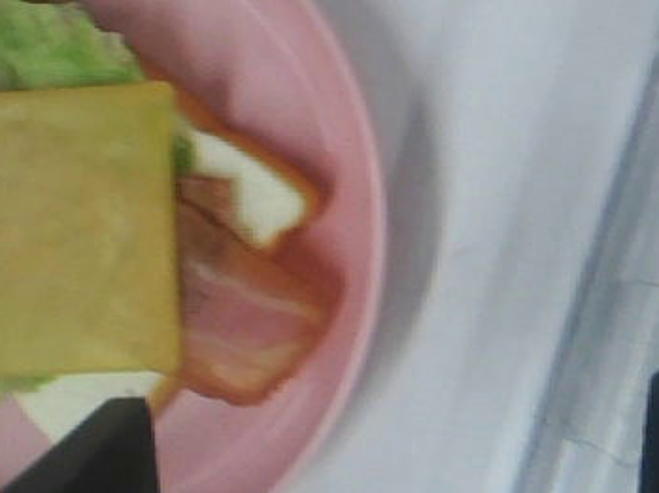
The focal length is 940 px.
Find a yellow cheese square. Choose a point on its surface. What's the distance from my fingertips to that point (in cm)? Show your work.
Where the fingertips would meet: at (382, 452), depth ~ 12.0 cm
Yellow cheese square: at (27, 199), depth ~ 25.7 cm
Forward = object depth - fingertip depth = 25.7 - 12.0 = 13.7 cm
Right of the fingertips ~ -9.6 cm
Down from the fingertips ~ -3.3 cm
Distance = sqrt(forward**2 + right**2 + down**2) = sqrt(13.7**2 + (-9.6)**2 + (-3.3)**2) = 17.1 cm
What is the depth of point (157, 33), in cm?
28.2
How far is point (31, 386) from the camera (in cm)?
27.4
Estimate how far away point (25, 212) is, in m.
0.257
